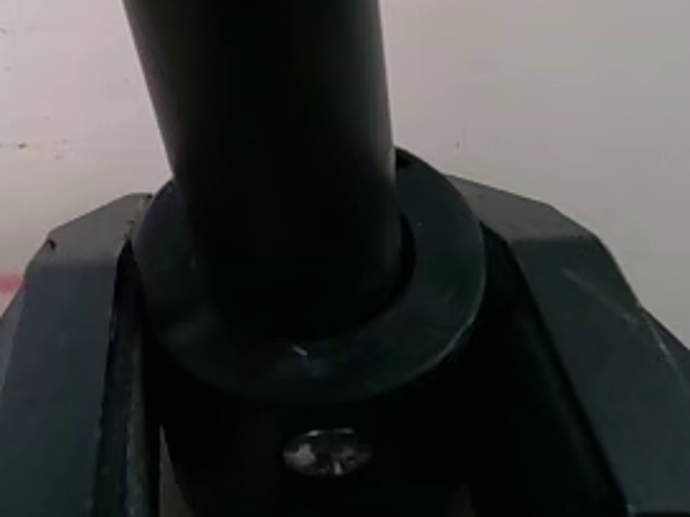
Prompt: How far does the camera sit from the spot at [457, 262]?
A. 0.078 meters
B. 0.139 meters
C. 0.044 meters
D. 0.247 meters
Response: A

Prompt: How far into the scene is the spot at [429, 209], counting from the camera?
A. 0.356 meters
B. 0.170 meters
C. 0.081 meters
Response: C

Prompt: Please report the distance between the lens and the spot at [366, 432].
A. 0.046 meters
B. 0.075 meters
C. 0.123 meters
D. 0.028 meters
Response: B

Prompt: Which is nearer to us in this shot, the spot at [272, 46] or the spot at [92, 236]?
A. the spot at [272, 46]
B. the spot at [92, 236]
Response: A

